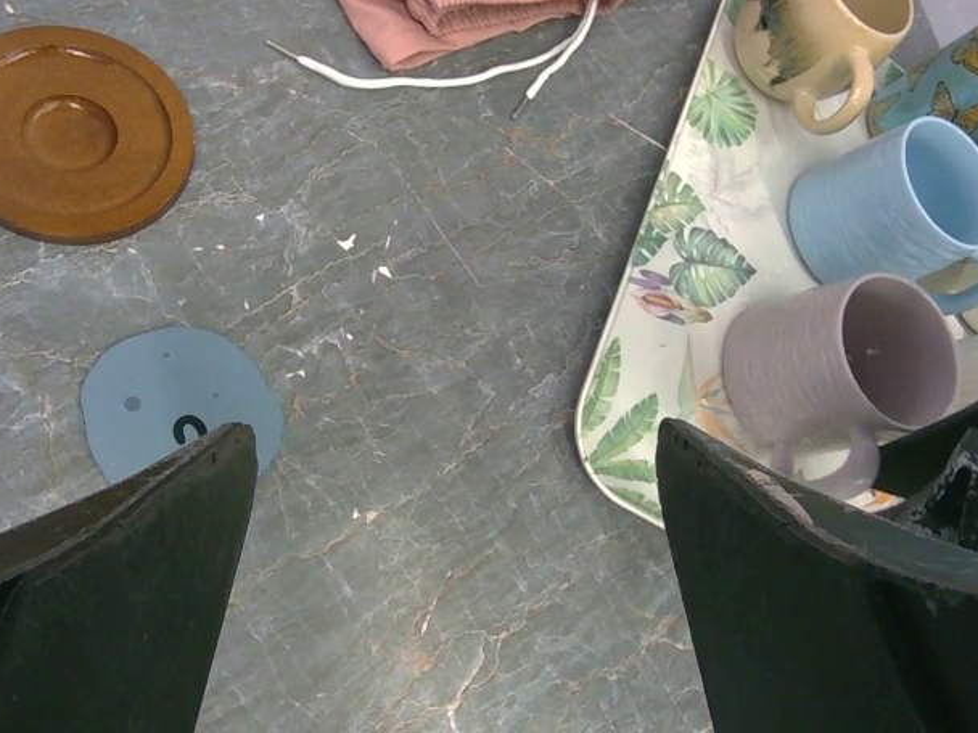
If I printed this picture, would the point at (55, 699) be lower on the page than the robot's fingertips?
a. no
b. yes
b. yes
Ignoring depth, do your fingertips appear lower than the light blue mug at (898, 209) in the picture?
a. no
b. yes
b. yes
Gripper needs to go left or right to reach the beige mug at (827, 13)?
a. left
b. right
b. right
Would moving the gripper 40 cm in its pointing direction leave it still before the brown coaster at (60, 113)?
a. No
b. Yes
a. No
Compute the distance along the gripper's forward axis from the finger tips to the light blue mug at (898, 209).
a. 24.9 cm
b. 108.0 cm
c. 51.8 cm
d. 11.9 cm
a. 24.9 cm
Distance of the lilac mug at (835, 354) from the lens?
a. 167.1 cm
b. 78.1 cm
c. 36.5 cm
c. 36.5 cm
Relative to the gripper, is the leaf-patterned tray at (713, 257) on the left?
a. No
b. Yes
a. No
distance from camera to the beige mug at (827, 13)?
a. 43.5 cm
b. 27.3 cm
a. 43.5 cm
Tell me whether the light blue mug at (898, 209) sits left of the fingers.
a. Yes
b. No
b. No
